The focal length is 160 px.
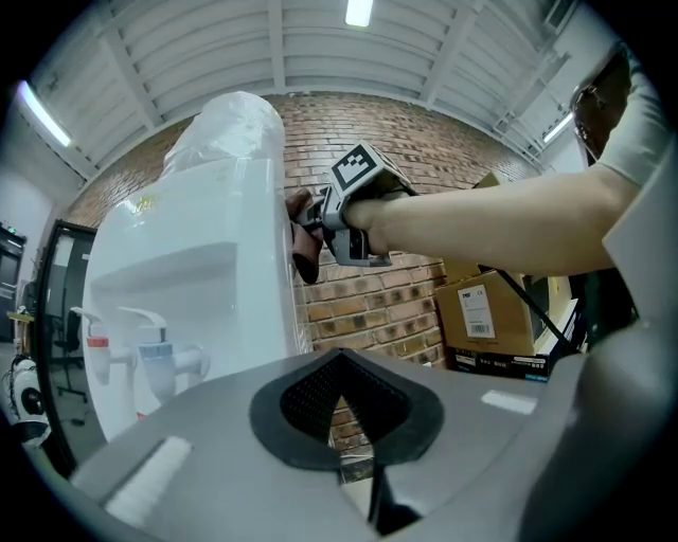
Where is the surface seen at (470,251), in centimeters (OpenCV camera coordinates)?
(13.0, -1.8, 12.9)

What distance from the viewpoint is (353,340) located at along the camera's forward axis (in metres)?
0.49

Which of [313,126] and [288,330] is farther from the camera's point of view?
[313,126]

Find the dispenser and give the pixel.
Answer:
[179, 308]

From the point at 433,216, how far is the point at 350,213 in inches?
3.99

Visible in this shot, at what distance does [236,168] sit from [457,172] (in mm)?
1257

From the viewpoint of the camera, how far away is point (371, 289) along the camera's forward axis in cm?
54.1

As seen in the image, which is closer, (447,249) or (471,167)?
(447,249)

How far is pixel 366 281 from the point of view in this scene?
54.7 cm

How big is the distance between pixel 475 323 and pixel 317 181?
781mm

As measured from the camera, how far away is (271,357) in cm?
9.0

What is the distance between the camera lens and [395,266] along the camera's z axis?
575 mm

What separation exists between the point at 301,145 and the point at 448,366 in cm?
122.2

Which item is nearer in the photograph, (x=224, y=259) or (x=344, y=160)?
(x=224, y=259)

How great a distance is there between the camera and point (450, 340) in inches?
18.74

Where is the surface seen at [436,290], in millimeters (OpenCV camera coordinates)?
(366, 76, 533)

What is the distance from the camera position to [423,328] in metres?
0.52

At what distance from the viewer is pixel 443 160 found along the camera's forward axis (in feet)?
2.72

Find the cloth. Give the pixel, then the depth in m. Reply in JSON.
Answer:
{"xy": [306, 238], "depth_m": 0.257}
